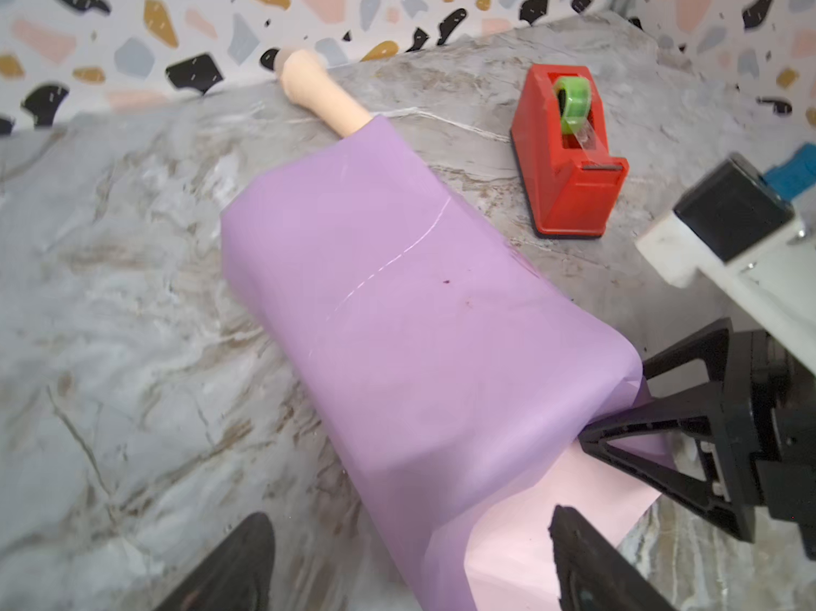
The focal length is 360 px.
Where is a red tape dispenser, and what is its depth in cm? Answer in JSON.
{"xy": [574, 178], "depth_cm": 27.9}
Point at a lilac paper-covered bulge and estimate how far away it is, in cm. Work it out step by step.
Pixel: (459, 371)
Edges: (326, 430), (559, 292)
Size in the image = √((559 - 326)² + (430 - 292)²) = 271 px
Physical size ≈ 13.0 cm
Distance from the camera = focal length · physical size / size in the image = 360 · 13.0 / 271 = 17.3 cm
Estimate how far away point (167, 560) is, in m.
0.195
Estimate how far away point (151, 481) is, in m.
0.214
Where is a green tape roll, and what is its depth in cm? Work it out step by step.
Pixel: (570, 85)
Edges: (570, 76), (579, 126)
Size in the image = √((579 - 570)² + (126 - 76)²) = 51 px
Physical size ≈ 4.2 cm
Distance from the camera = focal length · physical size / size in the image = 360 · 4.2 / 51 = 29.6 cm
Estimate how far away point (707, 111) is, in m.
0.444
